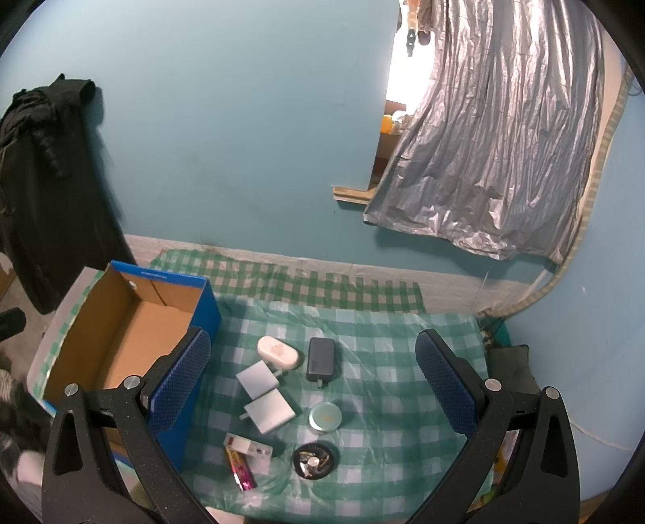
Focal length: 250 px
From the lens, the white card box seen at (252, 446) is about twenty-four centimetres away.
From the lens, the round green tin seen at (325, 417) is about twenty-eight centimetres away.
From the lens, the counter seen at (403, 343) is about forty-three centimetres away.
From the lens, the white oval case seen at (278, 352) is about thirty-eight centimetres away.
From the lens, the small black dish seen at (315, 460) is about twenty-five centimetres away.
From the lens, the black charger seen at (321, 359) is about thirty-six centimetres away.
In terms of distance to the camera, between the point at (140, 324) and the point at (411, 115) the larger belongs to the point at (411, 115).
